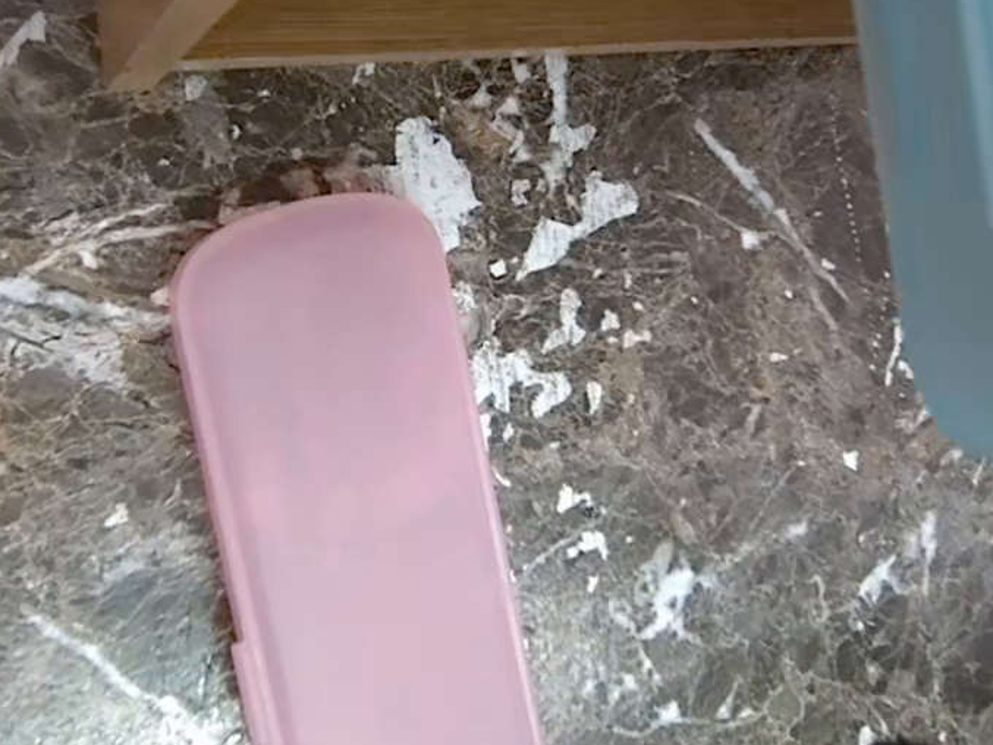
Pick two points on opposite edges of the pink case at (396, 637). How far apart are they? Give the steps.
Real size: about 7.6 cm
Opposite edges: (237, 668), (515, 615)
Apparent size = sqrt((515 - 237)^2 + (668 - 615)^2) = 283 px
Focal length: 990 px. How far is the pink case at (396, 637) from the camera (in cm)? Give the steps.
Distance from the camera = focal length * real size / apparent size = 990 * 7.6 / 283 = 26.6 cm
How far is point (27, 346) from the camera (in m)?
0.24
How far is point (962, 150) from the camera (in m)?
0.10
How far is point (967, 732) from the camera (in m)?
0.36
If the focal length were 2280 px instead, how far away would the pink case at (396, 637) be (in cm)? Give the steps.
Distance from the camera = focal length * real size / apparent size = 2280 * 7.6 / 283 = 61.2 cm
